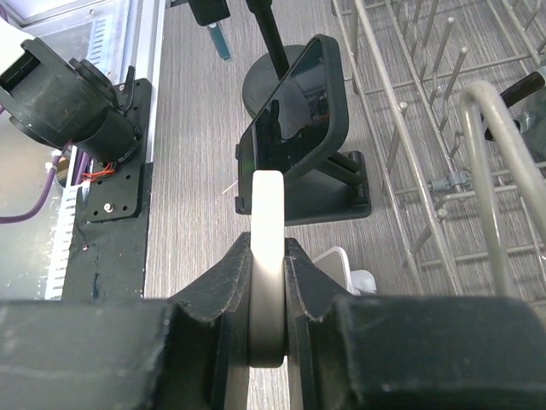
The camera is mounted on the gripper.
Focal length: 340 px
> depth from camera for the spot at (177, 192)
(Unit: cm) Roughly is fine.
Depth: 38 cm.
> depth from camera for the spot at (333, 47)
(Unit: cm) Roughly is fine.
Depth: 19 cm.
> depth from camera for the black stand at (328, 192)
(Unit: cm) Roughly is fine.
Depth: 33 cm.
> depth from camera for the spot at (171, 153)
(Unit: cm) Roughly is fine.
Depth: 41 cm.
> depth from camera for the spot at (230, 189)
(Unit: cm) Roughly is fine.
Depth: 37 cm.
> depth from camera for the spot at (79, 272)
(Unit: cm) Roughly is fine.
Depth: 38 cm.
